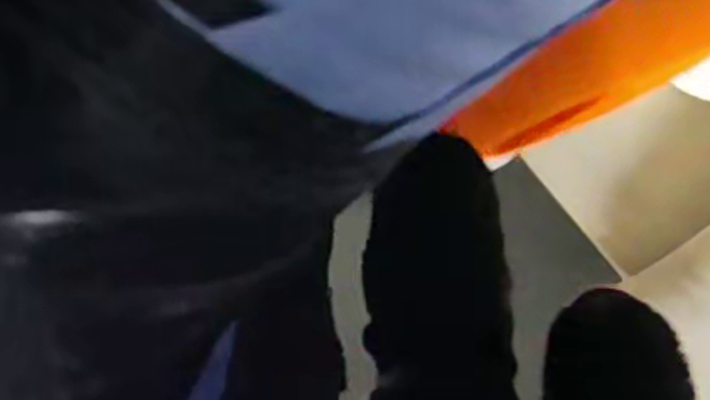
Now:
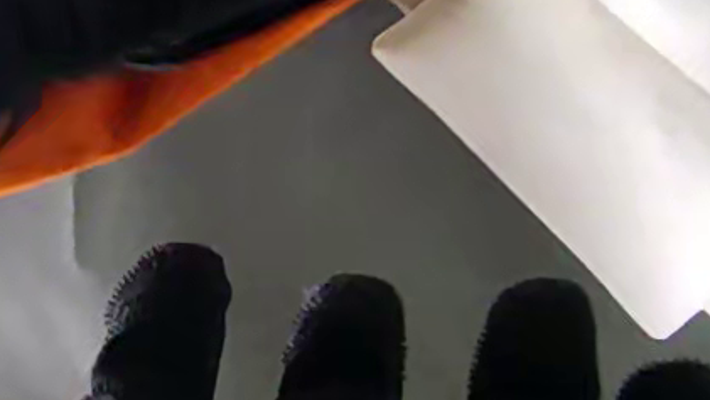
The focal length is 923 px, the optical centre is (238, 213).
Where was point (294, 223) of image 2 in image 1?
out of view
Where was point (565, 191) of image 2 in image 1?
out of view
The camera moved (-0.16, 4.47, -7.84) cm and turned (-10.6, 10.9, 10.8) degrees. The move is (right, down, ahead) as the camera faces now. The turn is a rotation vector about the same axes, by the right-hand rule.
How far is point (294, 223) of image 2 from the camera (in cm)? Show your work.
In image 1: out of view, so can't triangulate
Depth ≈ 70.5 cm
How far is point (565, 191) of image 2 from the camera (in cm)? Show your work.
In image 1: out of view, so can't triangulate
Depth ≈ 66.4 cm
